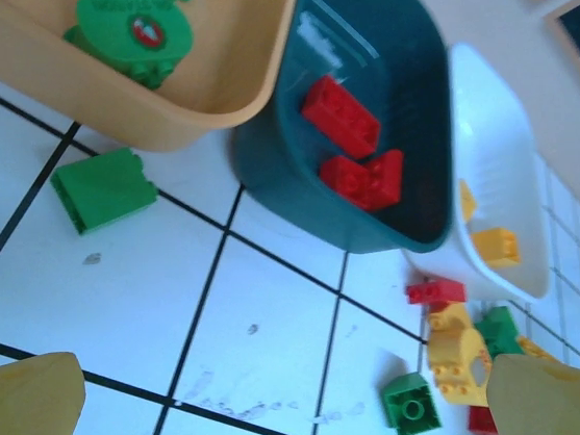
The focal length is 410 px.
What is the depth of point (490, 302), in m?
0.433
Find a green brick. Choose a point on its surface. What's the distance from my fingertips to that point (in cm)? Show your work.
Where the fingertips would meet: pixel (285, 373), depth ≈ 9.4 cm
Green brick: pixel (104, 187), depth ≈ 19.7 cm
Ahead = object depth − fingertip depth = 19.7 − 9.4 = 10.3 cm
Right of the fingertips ≈ -8.5 cm
Down from the fingertips ≈ -5.2 cm
Total distance = √(ahead² + right² + down²) = √(10.3² + (-8.5)² + (-5.2)²) = 14.3 cm
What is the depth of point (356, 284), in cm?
31.2
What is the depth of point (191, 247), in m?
0.234
